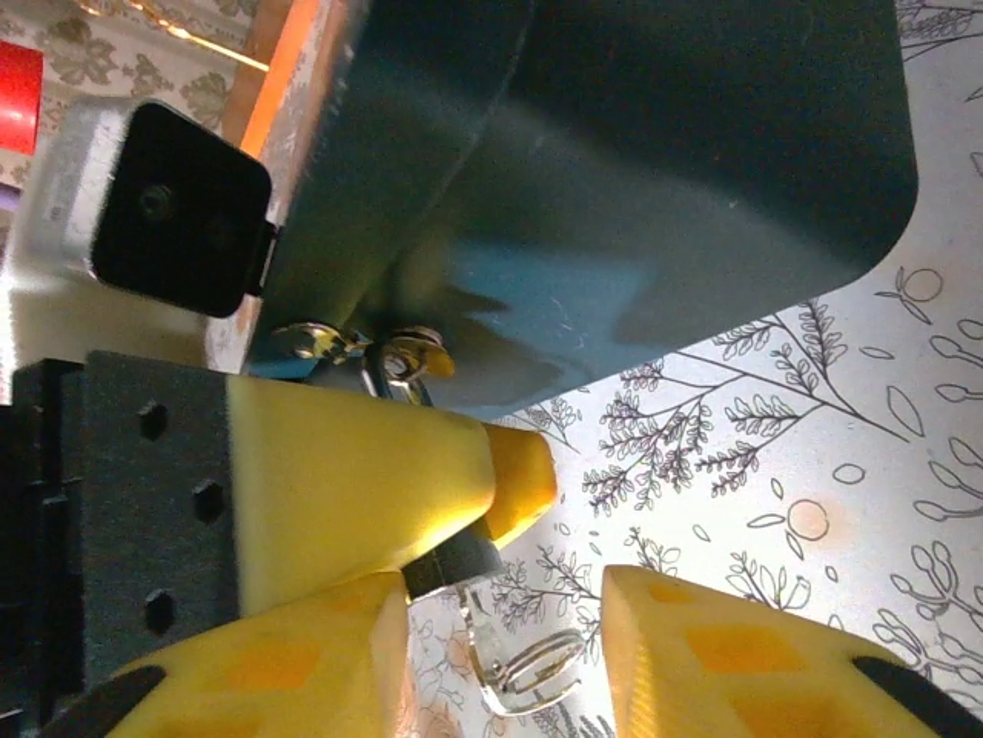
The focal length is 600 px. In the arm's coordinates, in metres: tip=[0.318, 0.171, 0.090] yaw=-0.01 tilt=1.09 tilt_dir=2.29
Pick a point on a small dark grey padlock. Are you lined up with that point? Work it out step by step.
Small dark grey padlock: at (453, 551)
Spot straight below the gripper: (766, 574)
Gap right in the image ≈ -0.008 m
Gap up in the image ≈ 0.007 m
Image right, in the arm's axes = (cos(yaw), sin(yaw)) = (cos(-0.01), sin(-0.01)) = (1.000, -0.010)
Image up, in the arm's axes = (-sin(yaw), cos(yaw)) = (0.010, 1.000)
Move = gap right × image right + gap up × image up = -0.008 × (1.000, -0.010) + 0.007 × (0.010, 1.000) = (-0.008, 0.007) m
Target = tip + move = (0.318, 0.171) + (-0.008, 0.007) = (0.310, 0.178) m
Length of the move = √((-0.008)² + 0.007²) = 0.011 m
Lined up (within 0.02 m)? 0.011 < 0.02, so yes
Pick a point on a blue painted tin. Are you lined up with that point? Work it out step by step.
Blue painted tin: at (616, 168)
Spot straight below the gripper: (766, 574)
Gap right in the image ≈ 0.038 m, after correcting for the viewing angle (in raw pixels, the point is left of the landing spot)
Gap up in the image ≈ 0.050 m
Image right, in the arm's axes = (cos(yaw), sin(yaw)) = (cos(-0.01), sin(-0.01)) = (1.000, -0.010)
Image up, in the arm's axes = (-sin(yaw), cos(yaw)) = (0.010, 1.000)
Move = gap right × image right + gap up × image up = 0.038 × (1.000, -0.010) + 0.050 × (0.010, 1.000) = (0.038, 0.050) m
Target = tip + move = (0.318, 0.171) + (0.038, 0.050) = (0.356, 0.221) m
Length of the move = √(0.038² + 0.050²) = 0.063 m
Lined up (within 0.02 m)? 0.063 ≥ 0.02, so no
